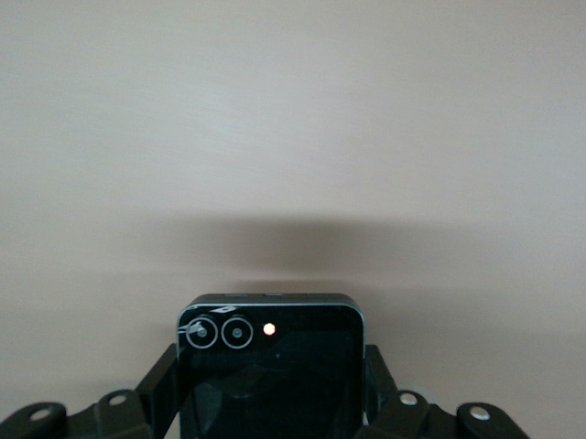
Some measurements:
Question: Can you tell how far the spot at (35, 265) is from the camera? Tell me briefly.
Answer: The camera depth at the spot at (35, 265) is 0.203 metres.

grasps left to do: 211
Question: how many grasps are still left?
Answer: there are 211 grasps left to do.

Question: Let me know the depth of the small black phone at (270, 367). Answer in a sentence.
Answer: The camera's distance to the small black phone at (270, 367) comes out to 0.141 metres.

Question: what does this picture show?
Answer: a dark phone-like device with two round lenses and a small glowing light sits between black gripper parts, in front of a plain pale surface.

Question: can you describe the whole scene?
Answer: a dark, glossy phone-like device is at the bottom of the view, with black gripper parts on both sides of it. behind it is a plain, pale surface with a soft, blurry shadow. nothing else is lying around.

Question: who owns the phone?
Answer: can't tell from the photo

